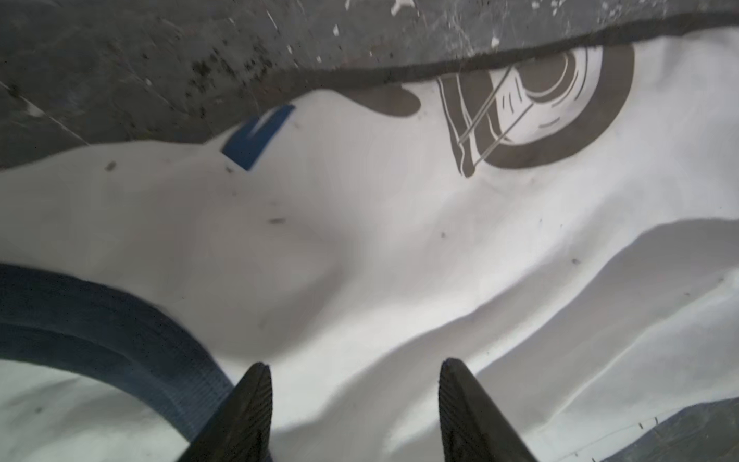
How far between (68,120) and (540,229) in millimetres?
192

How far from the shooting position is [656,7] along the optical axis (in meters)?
0.18

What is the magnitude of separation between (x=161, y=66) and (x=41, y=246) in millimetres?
74

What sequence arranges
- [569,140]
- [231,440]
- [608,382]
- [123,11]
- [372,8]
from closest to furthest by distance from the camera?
[231,440] < [123,11] < [372,8] < [569,140] < [608,382]

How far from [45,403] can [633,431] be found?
28.0 centimetres

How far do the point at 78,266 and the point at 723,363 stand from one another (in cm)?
33.3

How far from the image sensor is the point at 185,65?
12.5 cm

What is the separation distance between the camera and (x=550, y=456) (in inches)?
7.78

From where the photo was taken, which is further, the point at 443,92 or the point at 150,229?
the point at 443,92

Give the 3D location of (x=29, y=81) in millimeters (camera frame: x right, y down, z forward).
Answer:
(-119, -49, 113)

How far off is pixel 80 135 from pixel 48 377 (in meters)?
0.08

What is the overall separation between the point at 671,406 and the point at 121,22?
325 millimetres

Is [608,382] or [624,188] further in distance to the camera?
[608,382]

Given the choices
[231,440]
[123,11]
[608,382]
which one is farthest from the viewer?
[608,382]

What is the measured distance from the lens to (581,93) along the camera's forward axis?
6.64 inches

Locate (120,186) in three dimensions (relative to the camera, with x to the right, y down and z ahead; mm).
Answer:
(-93, -16, 125)

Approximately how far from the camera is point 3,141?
0.373 ft

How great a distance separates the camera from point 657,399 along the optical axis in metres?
0.21

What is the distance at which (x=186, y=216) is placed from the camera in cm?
13.3

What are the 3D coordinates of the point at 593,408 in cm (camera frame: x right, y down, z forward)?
(11.8, 8.7, 20.1)

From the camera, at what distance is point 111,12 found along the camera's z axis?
0.381 feet

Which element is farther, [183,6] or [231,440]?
[183,6]

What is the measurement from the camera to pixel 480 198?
0.507ft
